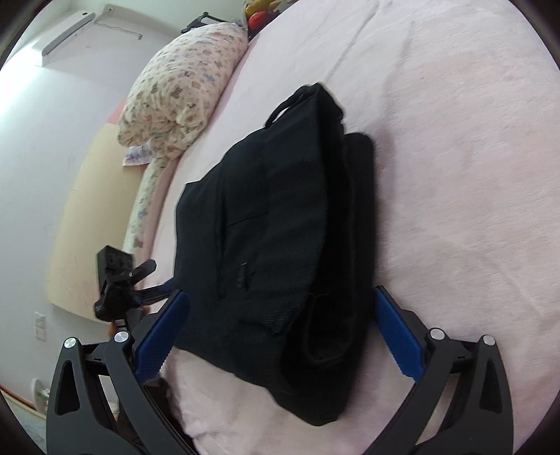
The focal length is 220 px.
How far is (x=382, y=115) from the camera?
13.5 centimetres

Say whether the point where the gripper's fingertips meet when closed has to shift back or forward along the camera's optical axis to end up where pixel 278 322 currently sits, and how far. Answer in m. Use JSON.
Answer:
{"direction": "back", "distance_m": 0.037}

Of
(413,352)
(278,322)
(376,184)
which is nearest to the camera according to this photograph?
(413,352)

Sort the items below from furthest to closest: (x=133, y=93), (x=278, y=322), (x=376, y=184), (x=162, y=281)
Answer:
1. (x=133, y=93)
2. (x=162, y=281)
3. (x=376, y=184)
4. (x=278, y=322)

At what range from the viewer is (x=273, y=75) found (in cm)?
35.0

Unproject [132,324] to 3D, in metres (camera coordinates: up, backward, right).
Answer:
(-0.155, -0.262, -0.237)

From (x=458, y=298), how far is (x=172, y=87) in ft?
2.499

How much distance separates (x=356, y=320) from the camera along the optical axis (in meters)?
0.101

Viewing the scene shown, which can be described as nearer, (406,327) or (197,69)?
(406,327)

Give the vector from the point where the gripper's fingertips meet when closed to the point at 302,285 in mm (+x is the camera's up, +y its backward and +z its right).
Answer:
(11, 35, 9)

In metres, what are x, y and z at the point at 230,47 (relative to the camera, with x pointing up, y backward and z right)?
(0.744, -0.641, -0.203)

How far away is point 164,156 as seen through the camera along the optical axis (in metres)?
0.787

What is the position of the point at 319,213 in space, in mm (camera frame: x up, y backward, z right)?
(7, -102, 19)

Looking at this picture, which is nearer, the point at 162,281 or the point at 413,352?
the point at 413,352

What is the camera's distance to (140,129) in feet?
2.221

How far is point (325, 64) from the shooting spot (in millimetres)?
221

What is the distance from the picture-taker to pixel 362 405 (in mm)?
83

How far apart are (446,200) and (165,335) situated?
0.153 metres

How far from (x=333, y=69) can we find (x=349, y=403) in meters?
0.315

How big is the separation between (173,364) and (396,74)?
494mm

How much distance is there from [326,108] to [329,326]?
0.125m

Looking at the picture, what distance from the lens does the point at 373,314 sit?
0.334 feet

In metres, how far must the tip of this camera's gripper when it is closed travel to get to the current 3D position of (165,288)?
0.315

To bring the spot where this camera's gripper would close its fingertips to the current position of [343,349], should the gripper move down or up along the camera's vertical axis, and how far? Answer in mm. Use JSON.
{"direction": "down", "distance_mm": 24}

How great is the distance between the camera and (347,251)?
0.105m

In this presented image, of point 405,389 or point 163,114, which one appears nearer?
point 405,389
